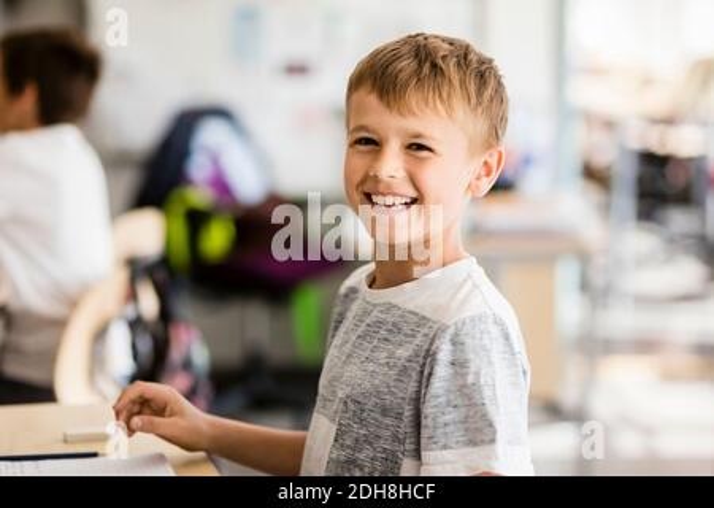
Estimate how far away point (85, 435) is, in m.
1.670
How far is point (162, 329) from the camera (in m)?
2.841
